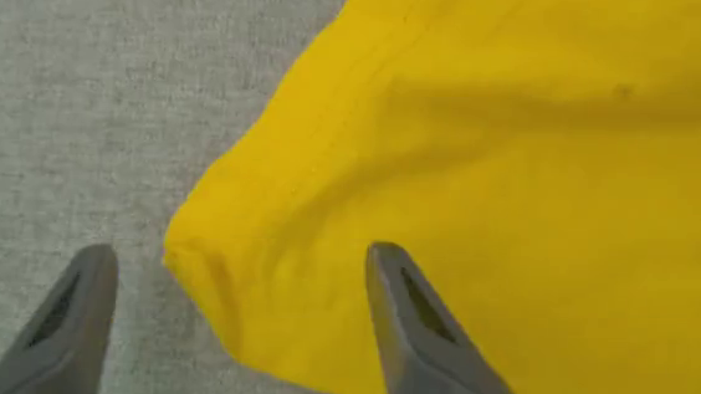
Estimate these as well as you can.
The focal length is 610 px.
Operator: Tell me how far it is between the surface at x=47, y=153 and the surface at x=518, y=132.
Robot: 3.9 in
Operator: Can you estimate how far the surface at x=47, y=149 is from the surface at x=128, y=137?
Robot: 0.7 in
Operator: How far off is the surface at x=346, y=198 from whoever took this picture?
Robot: 4.9 in
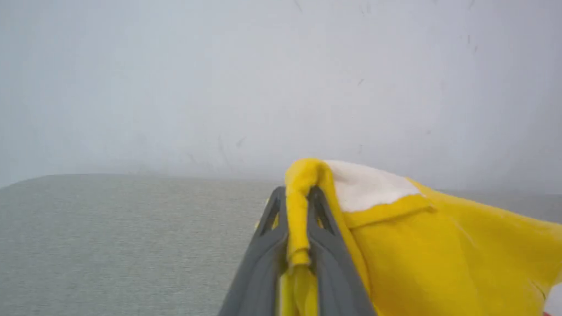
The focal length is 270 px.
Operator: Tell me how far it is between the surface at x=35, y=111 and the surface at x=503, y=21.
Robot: 32.2 in
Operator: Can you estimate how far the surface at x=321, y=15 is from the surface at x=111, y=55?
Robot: 13.6 in
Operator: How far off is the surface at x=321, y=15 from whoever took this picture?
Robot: 16.0 in
